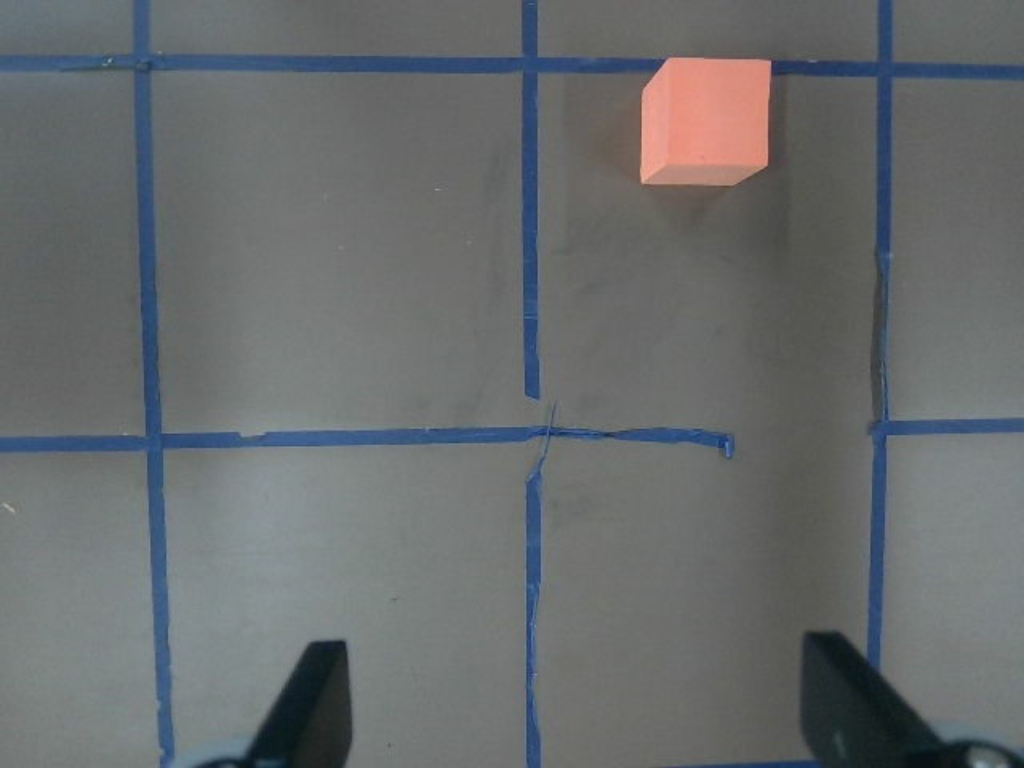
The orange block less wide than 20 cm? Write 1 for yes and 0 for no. 1
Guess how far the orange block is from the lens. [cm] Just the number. 42.6
